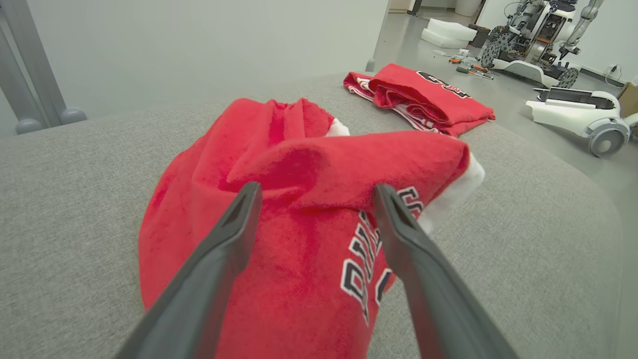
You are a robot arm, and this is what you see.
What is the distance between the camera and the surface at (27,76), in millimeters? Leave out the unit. 423
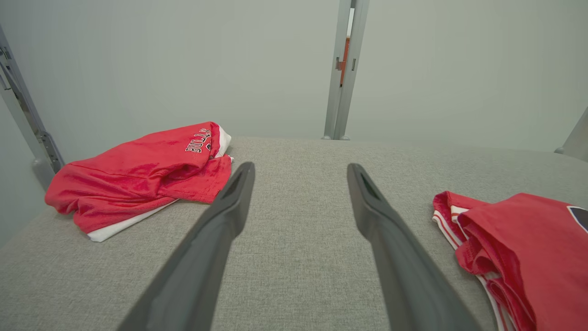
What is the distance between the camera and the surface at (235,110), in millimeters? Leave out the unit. 744
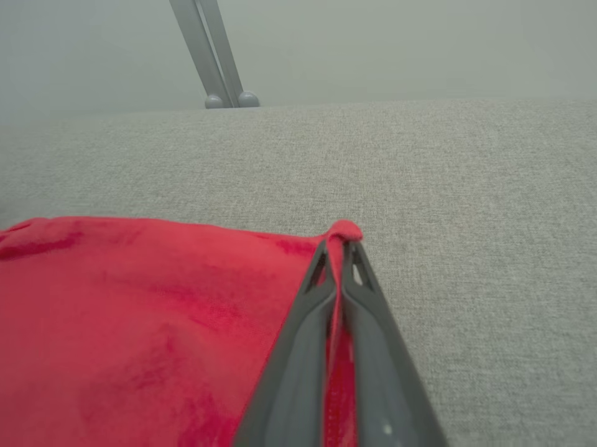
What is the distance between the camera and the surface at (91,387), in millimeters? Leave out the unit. 132
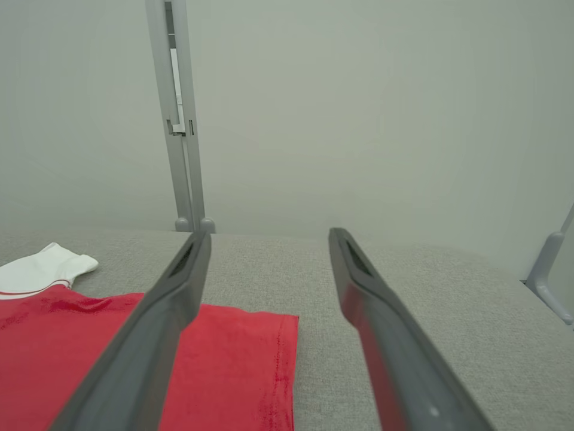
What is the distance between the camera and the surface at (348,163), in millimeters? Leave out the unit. 734
